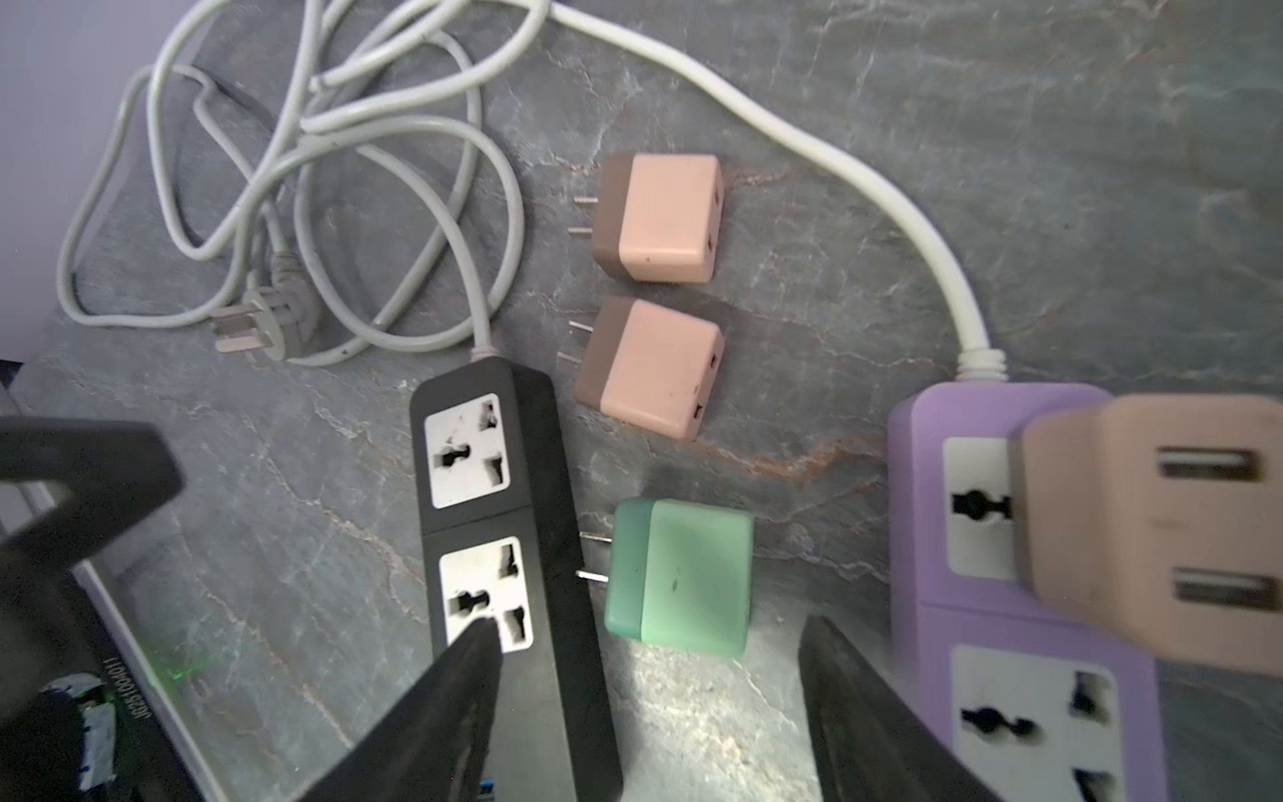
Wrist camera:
Which horizontal direction does the purple power strip near (x=951, y=611) take toward the black power strip near (x=492, y=463) in this image, right or left? -> left
Is the 10 centimetres finger gap wide enough to fit the green plug? Write 1 for yes and 0 for no. -> 1
Could you work out how the green plug near (x=679, y=544) must move to reach the purple power strip near (x=951, y=611), in terms of the camera's left/right, up/down and forward/back? (Unit: cm) Use signs: + is right and up and forward. -> (7, -1, -3)
In the wrist camera image, which vertical direction is the purple power strip near (x=951, y=611) from the black power strip near (x=492, y=463)? Reply with down or up. -> down
To get the black power strip near (x=492, y=463) over to the purple power strip near (x=951, y=611), would it have to move closer to the camera or farther from the camera? -> closer
